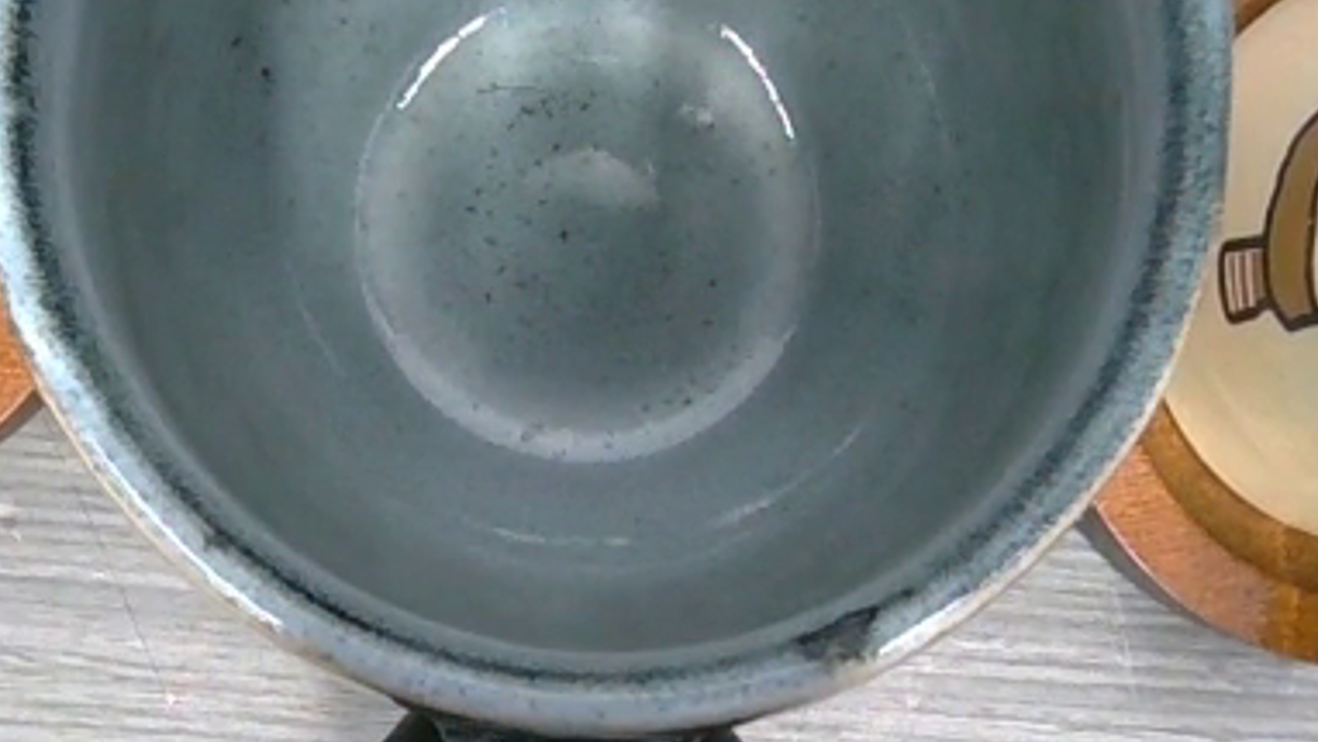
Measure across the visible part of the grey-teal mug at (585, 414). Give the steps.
Real span ≈ 6.9 cm
Endpoints: (56, 414), (1147, 414)
Span in pixels = 1147 − 56 = 1091 px
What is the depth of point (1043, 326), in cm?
10.0
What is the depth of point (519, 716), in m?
0.087
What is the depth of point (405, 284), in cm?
12.9
